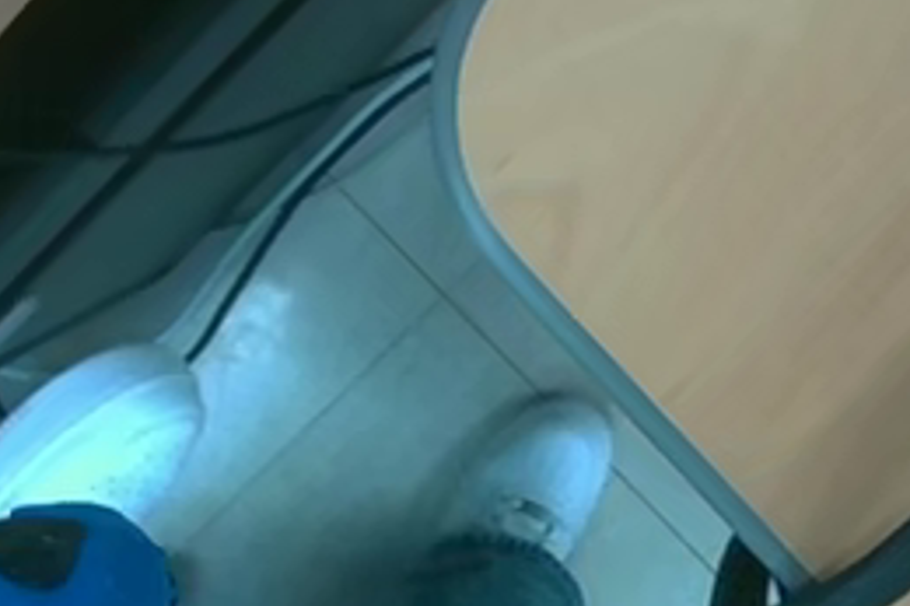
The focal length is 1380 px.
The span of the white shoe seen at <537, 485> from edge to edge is 99 millimetres.
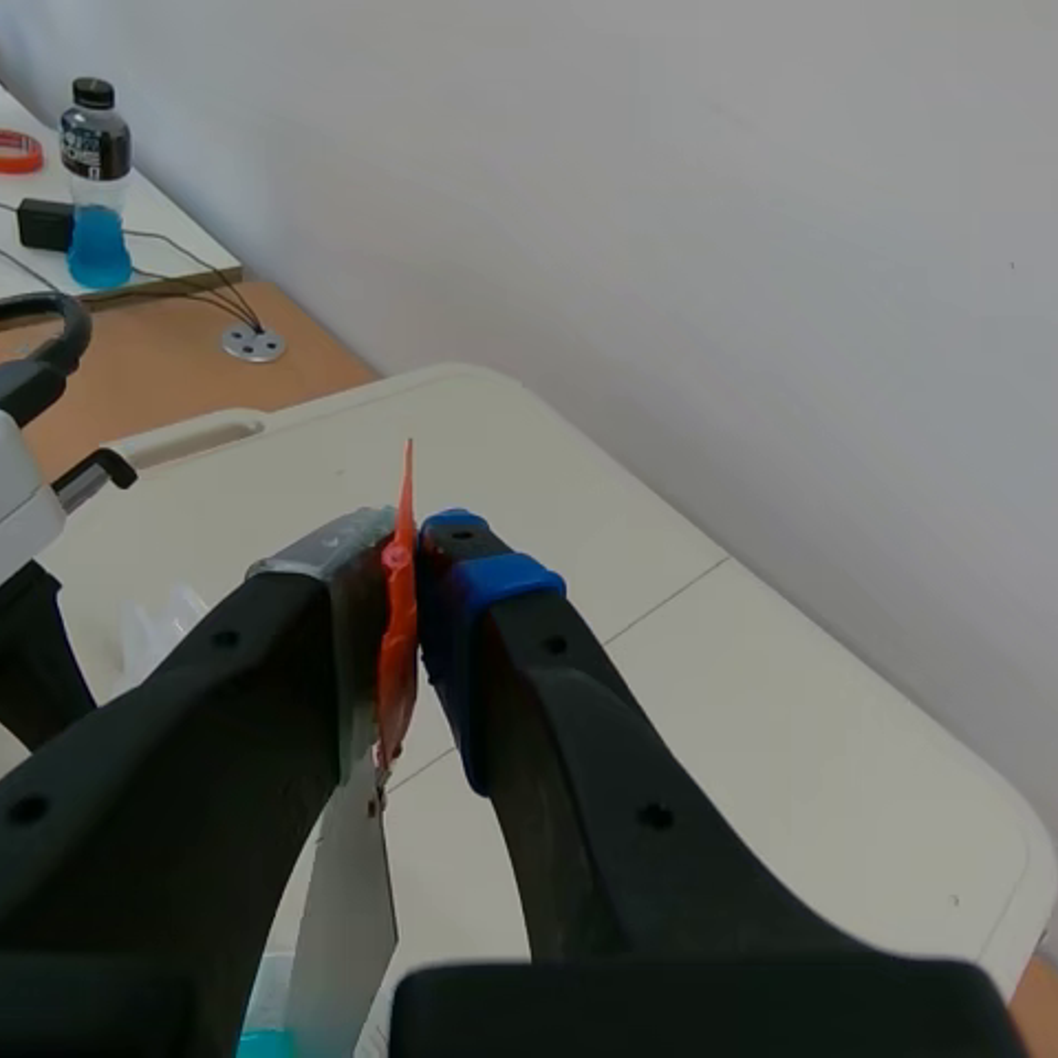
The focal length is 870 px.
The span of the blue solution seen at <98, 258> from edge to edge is 61 millimetres.
